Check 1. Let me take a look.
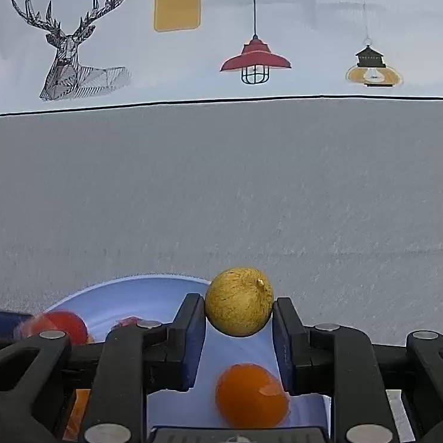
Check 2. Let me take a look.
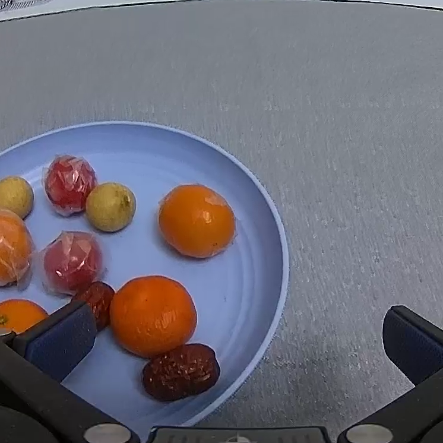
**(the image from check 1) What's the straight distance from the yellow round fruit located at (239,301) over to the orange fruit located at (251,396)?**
101 mm

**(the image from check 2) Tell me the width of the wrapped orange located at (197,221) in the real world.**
39 mm

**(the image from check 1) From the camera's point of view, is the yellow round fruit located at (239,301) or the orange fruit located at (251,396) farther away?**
the orange fruit

